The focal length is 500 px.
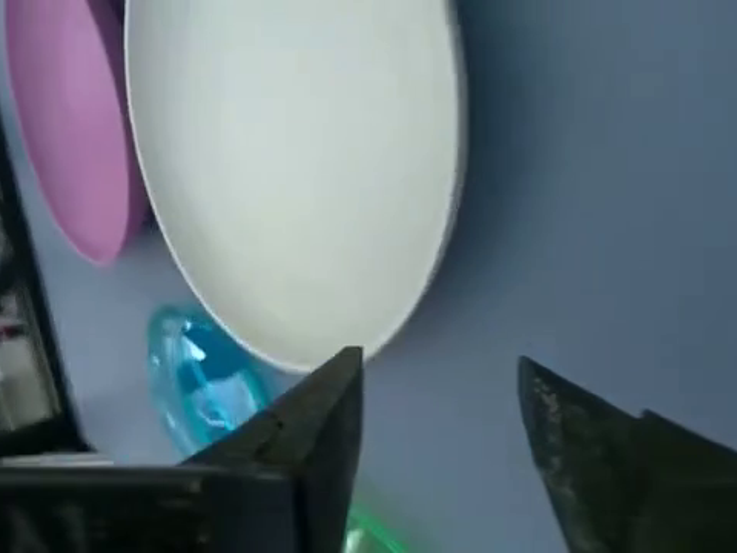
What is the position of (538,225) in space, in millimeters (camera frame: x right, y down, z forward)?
(53, -16, 154)

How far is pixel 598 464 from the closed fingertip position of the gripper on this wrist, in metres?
0.04

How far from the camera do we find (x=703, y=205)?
0.401ft

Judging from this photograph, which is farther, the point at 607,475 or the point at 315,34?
the point at 315,34

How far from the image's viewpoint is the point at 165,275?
1.122ft

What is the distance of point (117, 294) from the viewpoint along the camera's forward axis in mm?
415

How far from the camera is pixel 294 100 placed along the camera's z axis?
205mm

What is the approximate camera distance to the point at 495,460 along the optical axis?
0.629 ft

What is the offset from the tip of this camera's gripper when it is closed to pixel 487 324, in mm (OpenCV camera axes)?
(28, -2, 68)

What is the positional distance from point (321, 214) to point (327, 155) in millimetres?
25

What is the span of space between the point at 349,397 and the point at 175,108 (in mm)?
220

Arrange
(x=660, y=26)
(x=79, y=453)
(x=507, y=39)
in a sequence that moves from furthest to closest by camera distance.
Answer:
1. (x=79, y=453)
2. (x=507, y=39)
3. (x=660, y=26)

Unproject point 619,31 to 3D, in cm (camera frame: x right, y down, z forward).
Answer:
(6.5, -6.3, 12.5)

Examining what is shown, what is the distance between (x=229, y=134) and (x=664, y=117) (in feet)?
0.61

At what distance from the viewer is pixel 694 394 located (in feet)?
0.45

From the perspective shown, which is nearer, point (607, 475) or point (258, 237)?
point (607, 475)

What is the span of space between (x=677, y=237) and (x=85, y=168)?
0.38 meters

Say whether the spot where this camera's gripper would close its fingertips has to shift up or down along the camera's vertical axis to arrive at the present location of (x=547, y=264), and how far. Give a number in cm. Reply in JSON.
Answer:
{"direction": "up", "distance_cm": 2.3}

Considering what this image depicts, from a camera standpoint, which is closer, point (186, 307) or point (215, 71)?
point (215, 71)

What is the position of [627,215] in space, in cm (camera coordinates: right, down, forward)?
(7.2, -1.7, 13.6)

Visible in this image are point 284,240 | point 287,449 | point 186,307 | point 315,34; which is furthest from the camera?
point 186,307

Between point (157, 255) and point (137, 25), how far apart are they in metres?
0.15

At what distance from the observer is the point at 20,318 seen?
2.036 ft

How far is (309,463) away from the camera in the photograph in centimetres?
6.4

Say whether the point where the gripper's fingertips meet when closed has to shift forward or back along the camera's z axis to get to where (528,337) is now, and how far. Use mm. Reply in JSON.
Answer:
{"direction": "forward", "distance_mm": 59}

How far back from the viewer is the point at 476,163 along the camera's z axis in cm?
16.3

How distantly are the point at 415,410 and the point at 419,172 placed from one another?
4.11 inches
